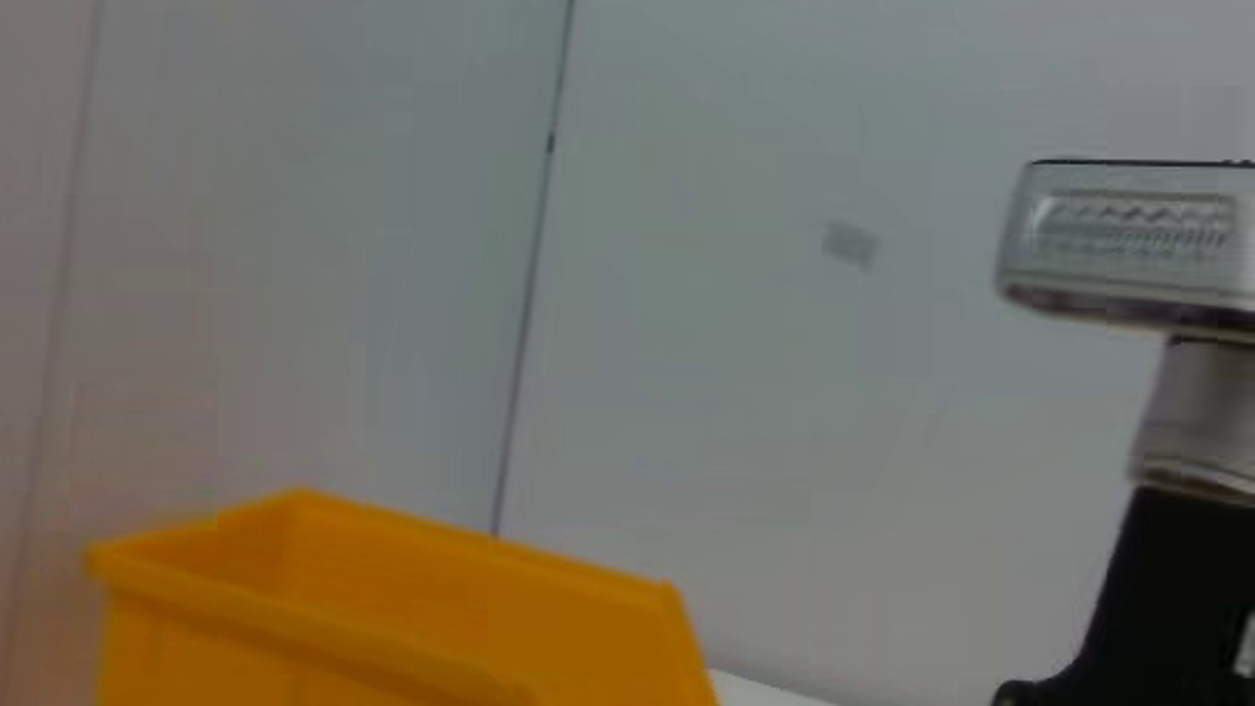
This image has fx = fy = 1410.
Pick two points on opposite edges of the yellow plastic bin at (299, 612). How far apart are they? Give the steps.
Actual size ~ 21.7 cm
Opposite edges: (109, 621), (686, 621)
Size in pixels = 686 - 109 = 577 px
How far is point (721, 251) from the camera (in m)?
0.85
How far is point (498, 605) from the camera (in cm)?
58.0
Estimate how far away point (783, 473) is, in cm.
82.9
